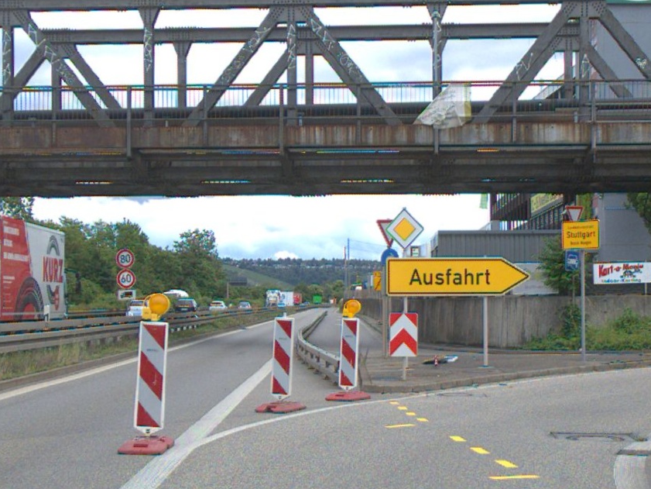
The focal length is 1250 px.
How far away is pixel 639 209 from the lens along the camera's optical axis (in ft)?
232

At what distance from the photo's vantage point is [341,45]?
43.4 m

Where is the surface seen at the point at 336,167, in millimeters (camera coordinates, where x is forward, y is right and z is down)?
(43111, 368, -2500)

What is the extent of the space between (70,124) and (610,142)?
786 inches

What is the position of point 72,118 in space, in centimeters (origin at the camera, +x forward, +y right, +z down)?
(4695, -937, -441)

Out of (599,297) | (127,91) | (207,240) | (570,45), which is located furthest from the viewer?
(570,45)

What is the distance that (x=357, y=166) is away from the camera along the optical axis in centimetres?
4513

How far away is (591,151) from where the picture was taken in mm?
40315

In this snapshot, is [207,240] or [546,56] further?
[546,56]

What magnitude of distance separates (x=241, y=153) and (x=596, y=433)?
28210mm

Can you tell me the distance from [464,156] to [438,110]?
221cm

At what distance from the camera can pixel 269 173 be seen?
43375mm

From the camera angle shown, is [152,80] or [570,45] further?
[570,45]

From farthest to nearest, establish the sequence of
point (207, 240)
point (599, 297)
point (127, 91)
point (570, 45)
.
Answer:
point (570, 45), point (127, 91), point (599, 297), point (207, 240)

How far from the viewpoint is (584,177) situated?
42179 mm

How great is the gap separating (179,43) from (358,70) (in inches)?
369

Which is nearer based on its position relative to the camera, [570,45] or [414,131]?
[414,131]

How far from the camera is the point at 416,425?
15.9 meters

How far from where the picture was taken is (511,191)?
47757 mm

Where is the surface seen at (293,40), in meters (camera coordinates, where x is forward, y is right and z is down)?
(43.52, -1.07, -6.67)

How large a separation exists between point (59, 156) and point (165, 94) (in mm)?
4567

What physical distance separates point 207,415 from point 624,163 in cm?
2834

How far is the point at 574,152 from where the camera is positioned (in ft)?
136
